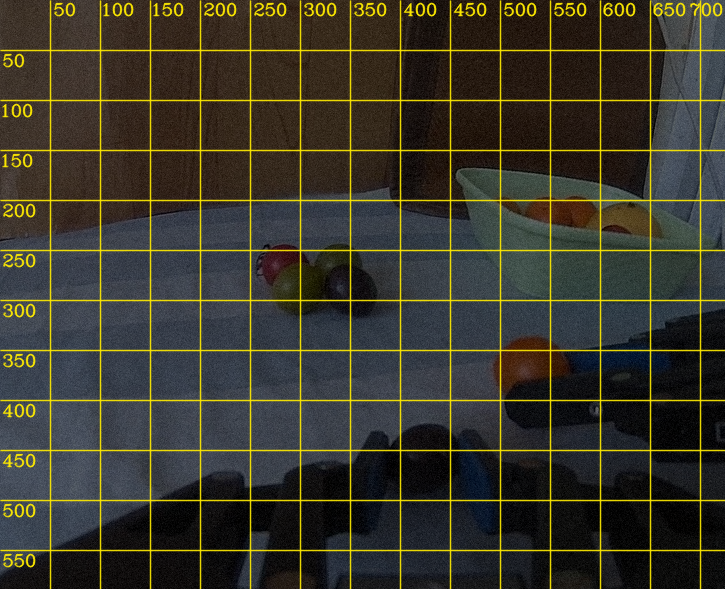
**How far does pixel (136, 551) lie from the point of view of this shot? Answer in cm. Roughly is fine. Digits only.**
6

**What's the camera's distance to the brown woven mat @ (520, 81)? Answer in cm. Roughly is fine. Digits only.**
47

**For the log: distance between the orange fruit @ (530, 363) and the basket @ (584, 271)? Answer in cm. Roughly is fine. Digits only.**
13

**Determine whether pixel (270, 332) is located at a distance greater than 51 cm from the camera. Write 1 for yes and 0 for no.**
0

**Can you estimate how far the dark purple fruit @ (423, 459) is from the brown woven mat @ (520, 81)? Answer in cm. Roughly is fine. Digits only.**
47

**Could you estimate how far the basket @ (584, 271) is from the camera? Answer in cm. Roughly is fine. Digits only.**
27

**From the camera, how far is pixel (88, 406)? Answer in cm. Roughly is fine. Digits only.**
18

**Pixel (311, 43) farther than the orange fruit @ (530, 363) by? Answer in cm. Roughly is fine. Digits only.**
24

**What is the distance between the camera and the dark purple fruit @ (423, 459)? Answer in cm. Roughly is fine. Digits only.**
14

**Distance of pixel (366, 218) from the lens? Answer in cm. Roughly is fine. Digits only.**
43

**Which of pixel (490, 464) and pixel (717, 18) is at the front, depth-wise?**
pixel (490, 464)

